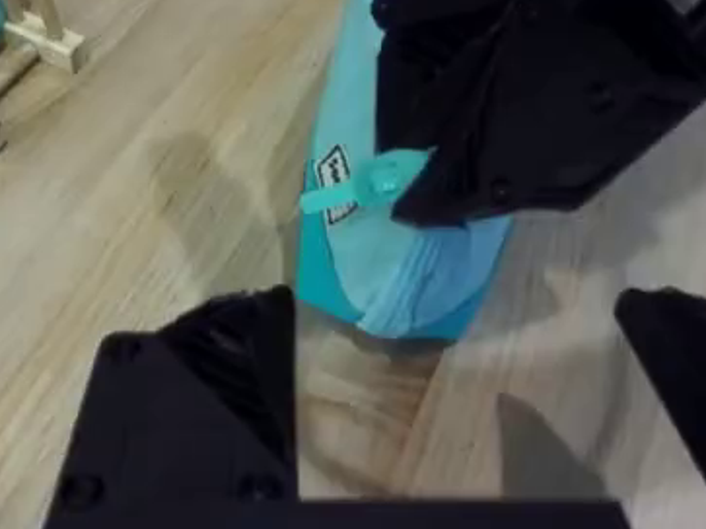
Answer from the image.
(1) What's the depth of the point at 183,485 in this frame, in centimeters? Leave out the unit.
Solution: 10.5
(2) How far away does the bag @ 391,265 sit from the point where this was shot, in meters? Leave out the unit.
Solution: 0.267
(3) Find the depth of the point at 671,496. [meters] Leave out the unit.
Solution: 0.295
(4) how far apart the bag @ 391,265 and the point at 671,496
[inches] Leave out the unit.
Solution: 5.8
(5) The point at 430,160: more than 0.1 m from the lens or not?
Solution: yes
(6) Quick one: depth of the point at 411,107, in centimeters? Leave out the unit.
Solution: 23.3
